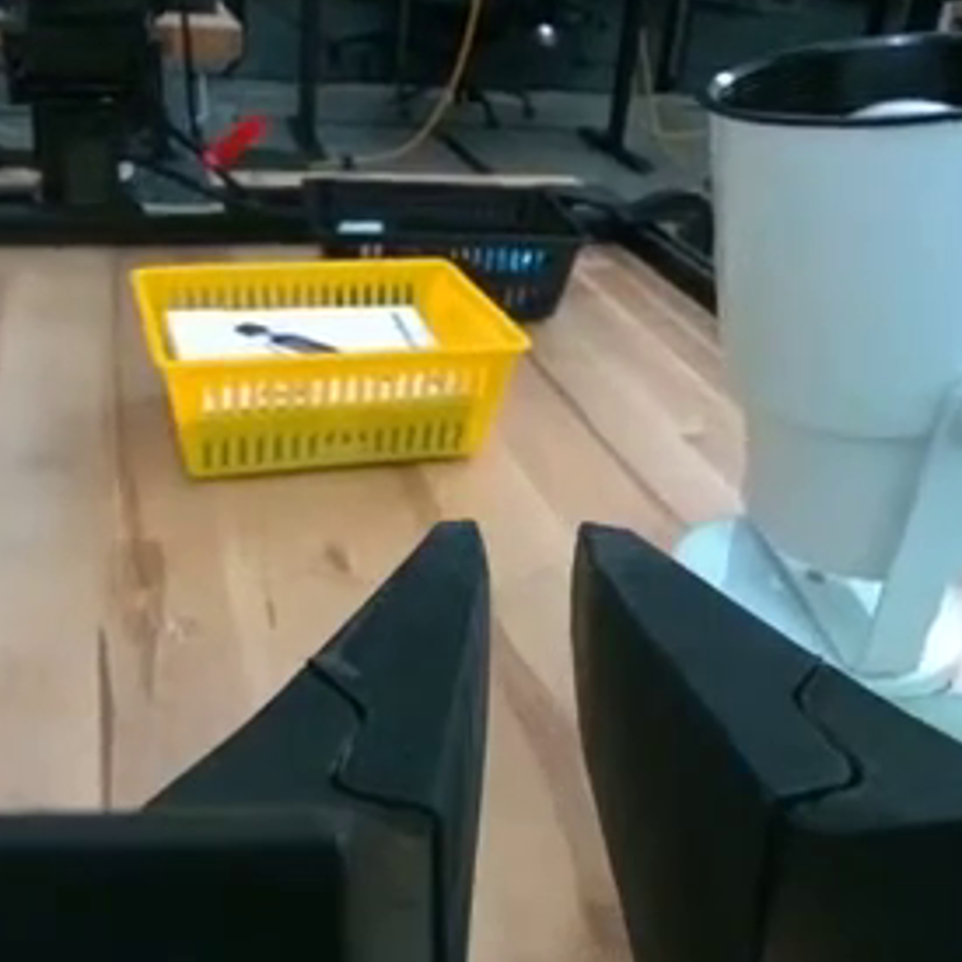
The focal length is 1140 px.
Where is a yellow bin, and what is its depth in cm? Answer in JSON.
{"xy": [281, 414], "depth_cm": 45.0}
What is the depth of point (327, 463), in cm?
47.1
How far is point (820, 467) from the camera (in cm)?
34.5
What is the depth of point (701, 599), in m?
0.09
